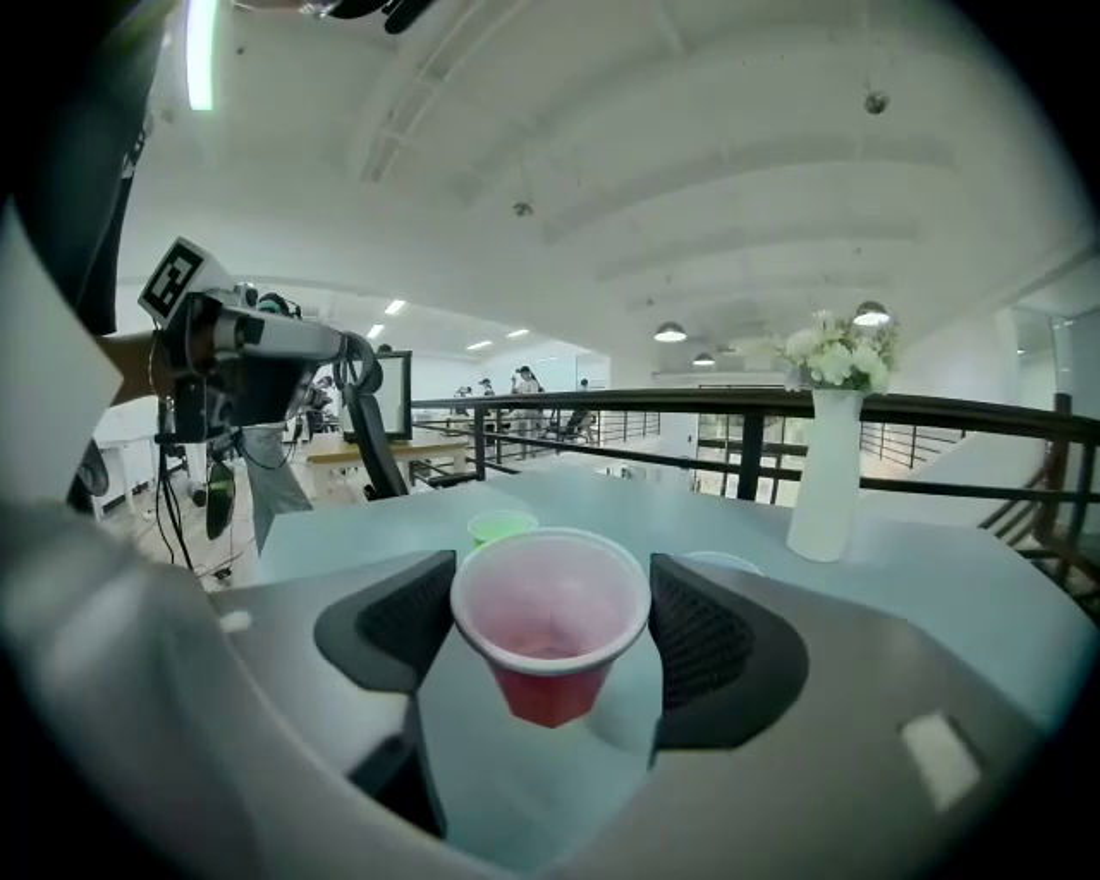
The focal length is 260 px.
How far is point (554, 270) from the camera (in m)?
3.954
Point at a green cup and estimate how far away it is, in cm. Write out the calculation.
Location: (504, 526)
Endpoints: (469, 534), (530, 514)
Span in pixels = √((530 - 469)² + (534 - 514)²) = 64 px
Actual span ≈ 7.0 cm
Distance from the camera = focal length × actual span / span in pixels = 260 × 7.0 / 64 = 28.4 cm
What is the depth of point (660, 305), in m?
5.061
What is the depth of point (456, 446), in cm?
135.4
